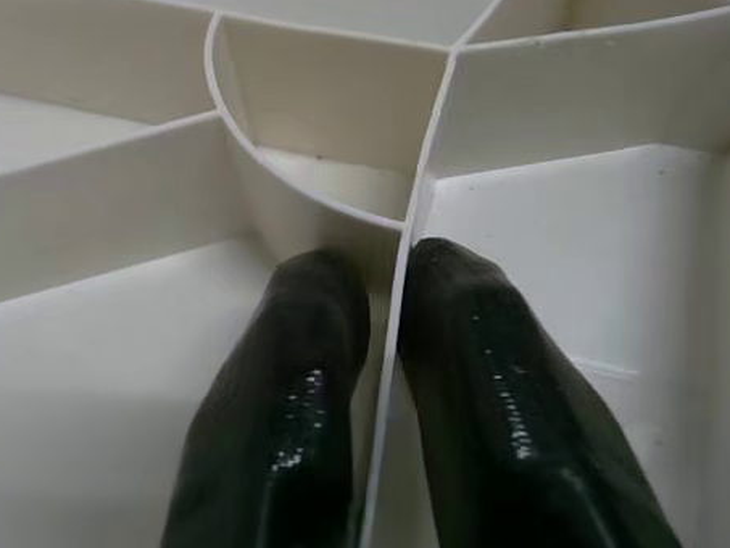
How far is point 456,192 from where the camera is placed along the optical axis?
11.9 cm

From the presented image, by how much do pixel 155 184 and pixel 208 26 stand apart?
2.8 cm

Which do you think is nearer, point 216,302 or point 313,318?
point 313,318

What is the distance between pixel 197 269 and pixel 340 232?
42mm

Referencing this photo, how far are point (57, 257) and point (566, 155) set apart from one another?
0.314 ft

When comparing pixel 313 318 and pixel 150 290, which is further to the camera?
pixel 150 290

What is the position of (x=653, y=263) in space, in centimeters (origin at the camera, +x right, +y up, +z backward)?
(4.9, 0.2, -11.5)

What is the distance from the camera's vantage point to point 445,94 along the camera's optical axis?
10.1 cm

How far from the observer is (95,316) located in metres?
0.119

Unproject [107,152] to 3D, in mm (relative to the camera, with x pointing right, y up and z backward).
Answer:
(-40, 19, -98)

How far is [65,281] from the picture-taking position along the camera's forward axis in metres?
0.121

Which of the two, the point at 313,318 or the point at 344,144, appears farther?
the point at 344,144

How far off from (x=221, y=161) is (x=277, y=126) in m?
0.021

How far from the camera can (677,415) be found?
0.329 ft

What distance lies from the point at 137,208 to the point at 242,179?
2.0 cm

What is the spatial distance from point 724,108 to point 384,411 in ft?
0.267

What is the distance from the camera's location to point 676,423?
0.100 metres

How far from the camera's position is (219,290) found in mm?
118

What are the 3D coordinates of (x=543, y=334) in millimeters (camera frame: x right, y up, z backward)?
(19, -6, -72)

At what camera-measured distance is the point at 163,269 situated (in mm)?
121

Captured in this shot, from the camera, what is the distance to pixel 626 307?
0.111 m
